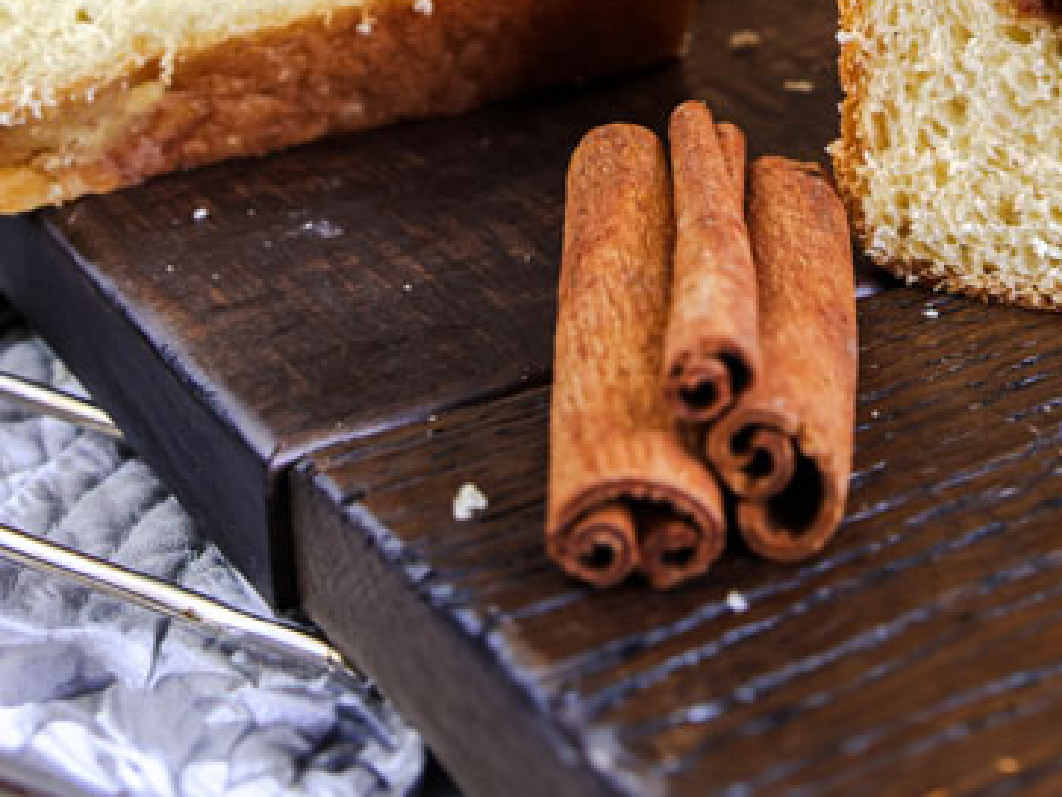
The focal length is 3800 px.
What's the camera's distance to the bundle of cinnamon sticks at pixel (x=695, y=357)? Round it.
40 cm
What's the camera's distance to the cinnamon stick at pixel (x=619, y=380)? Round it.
41 cm
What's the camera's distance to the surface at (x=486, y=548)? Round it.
40 cm
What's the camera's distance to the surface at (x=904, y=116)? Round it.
46 cm
